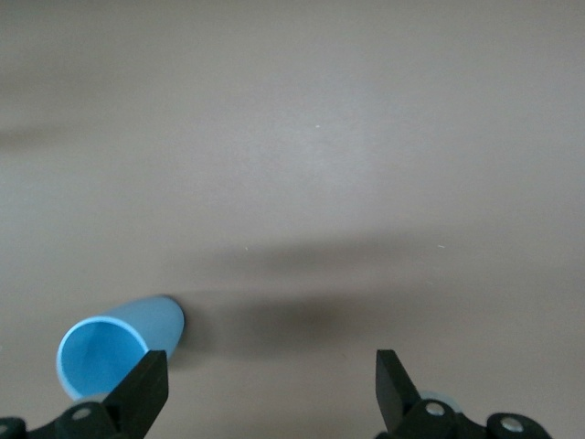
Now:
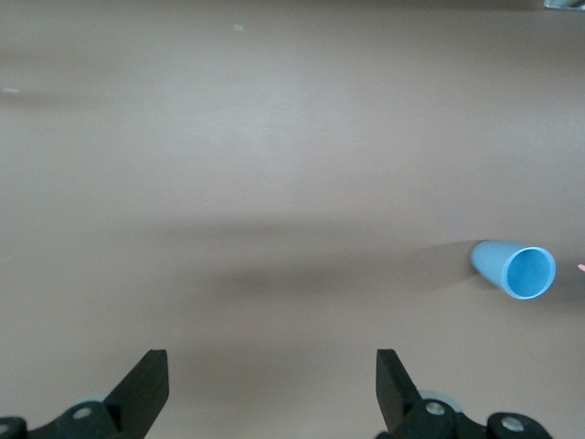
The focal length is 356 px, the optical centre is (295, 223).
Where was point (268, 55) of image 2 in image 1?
[316, 22]
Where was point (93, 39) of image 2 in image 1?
[81, 47]
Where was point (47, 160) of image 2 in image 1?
[41, 215]
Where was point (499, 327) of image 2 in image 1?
out of view
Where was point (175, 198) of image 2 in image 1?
[206, 248]
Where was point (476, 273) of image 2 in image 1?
out of view
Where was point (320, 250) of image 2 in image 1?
[428, 302]
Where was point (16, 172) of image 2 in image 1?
[7, 235]
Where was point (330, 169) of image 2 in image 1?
[430, 177]
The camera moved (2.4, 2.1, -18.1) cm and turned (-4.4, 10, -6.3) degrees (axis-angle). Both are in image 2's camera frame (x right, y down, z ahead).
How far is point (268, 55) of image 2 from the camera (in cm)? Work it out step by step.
Same point in image 1: (316, 22)
Lens distortion: small
Corrected for the turn = (316, 22) rotated by (4.4, -10, 6.3) degrees = (278, -15)
Shift in y = -15 - 55 = -70 px
Pixels from centre = -15 - 223 = -238 px
Depth = (focal length * move down - pixels from centre * move ahead) / shift = (356 * 2.1 - (-238) * (-18.1)) / (-70) = (747.6 - 4307.8) / (-70) = -3560.2 / (-70) = 50.9 cm
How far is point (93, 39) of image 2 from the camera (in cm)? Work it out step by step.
Same point in image 1: (81, 47)
Lens distortion: small
Corrected for the turn = (81, 47) rotated by (4.4, -10, 6.3) degrees = (-1, -46)
Shift in x = -1 - 93 = -94 px
Pixels from centre = -1 - 295 = -296 px
Depth = (focal length * move right - pixels from centre * move ahead) / shift = (356 * 2.4 - (-296) * (-18.1)) / (-94) = (854.4 - 5357.6) / (-94) = -4503.2 / (-94) = 47.9 cm
